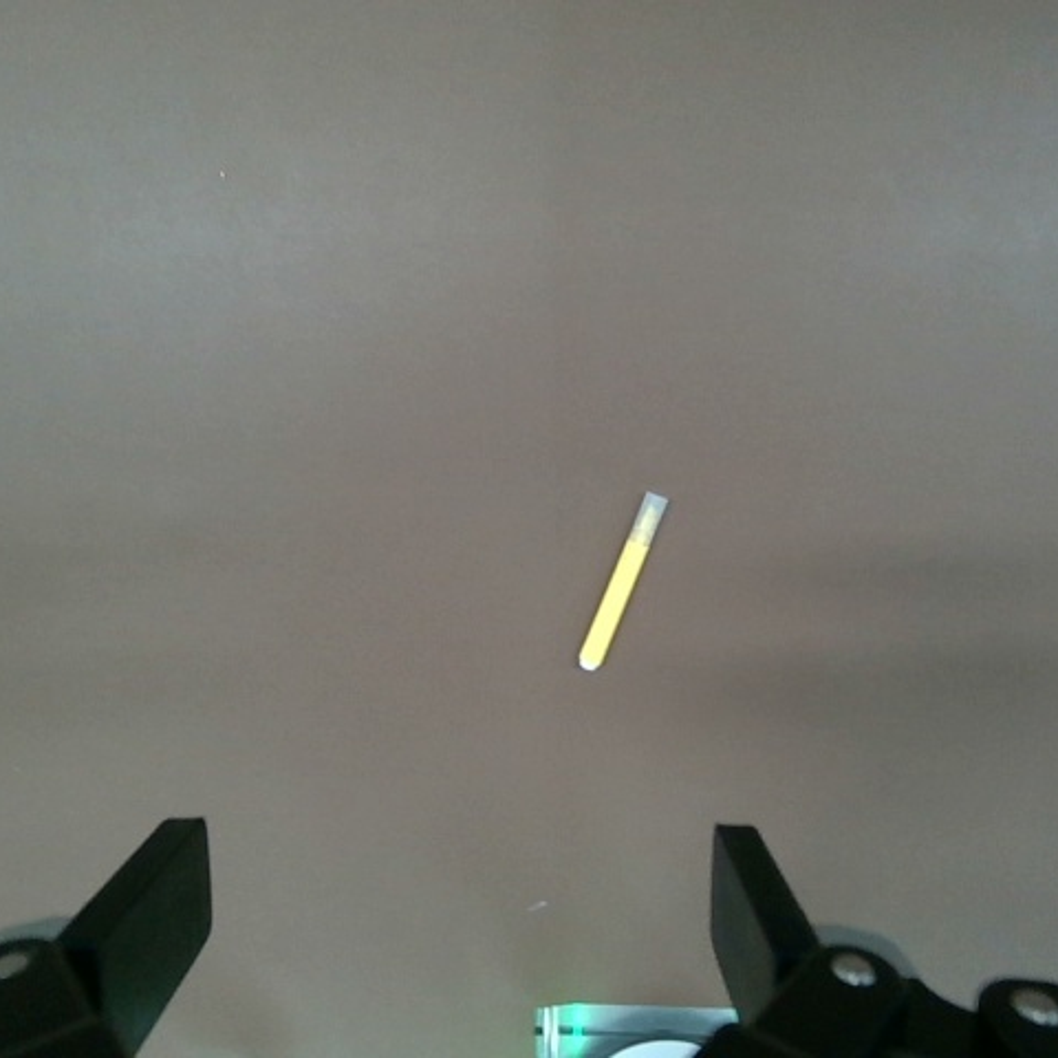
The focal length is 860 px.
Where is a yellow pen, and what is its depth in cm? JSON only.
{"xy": [655, 505], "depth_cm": 57.9}
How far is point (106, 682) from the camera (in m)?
0.633
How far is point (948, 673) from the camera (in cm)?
59.2
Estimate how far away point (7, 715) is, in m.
0.644
